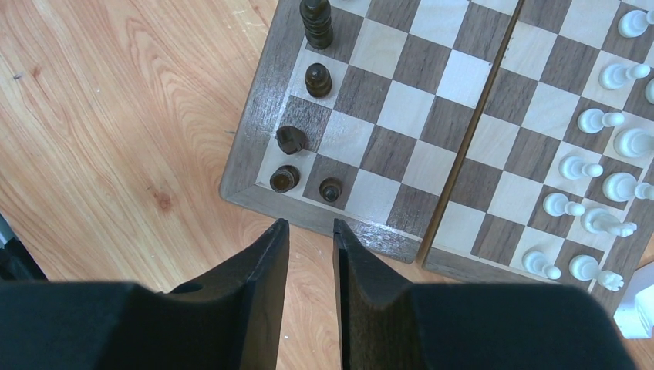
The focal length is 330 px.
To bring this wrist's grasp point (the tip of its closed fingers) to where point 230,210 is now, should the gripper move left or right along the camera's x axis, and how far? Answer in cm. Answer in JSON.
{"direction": "left", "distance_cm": 6.5}

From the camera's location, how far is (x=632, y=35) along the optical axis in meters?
0.21

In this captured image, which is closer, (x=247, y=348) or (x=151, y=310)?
(x=151, y=310)

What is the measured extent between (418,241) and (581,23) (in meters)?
0.17

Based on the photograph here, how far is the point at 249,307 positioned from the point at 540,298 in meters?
0.06

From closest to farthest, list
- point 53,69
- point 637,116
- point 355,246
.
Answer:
point 355,246 < point 637,116 < point 53,69

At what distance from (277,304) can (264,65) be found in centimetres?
15.9

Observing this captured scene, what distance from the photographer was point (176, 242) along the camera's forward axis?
0.845 ft

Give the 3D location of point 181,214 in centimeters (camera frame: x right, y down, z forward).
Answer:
(-11.0, 2.4, 25.5)

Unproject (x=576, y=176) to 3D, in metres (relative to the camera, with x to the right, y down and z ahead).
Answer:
(0.165, -0.004, 0.215)

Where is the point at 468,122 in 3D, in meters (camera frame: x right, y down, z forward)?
(0.095, -0.040, 0.218)

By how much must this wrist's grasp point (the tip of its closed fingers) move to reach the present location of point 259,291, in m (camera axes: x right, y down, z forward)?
(-0.010, 0.007, -0.068)

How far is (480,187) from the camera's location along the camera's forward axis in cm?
22.3

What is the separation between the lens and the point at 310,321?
10.43 inches

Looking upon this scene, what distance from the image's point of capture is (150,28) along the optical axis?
0.778 ft

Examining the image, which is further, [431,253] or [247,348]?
[431,253]

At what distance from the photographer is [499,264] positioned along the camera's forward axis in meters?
0.23

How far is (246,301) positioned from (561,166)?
0.23m

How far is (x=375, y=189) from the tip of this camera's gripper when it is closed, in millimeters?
87

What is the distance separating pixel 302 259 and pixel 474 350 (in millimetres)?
235

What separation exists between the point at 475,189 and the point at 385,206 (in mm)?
61

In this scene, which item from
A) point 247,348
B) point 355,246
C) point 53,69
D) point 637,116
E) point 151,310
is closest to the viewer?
point 151,310

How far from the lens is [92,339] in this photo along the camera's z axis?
30mm

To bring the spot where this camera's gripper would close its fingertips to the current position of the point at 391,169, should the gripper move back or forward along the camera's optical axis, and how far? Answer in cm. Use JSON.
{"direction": "forward", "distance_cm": 7.4}

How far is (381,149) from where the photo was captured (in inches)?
8.70

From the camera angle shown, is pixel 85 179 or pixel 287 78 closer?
pixel 287 78

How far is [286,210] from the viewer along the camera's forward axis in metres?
0.23
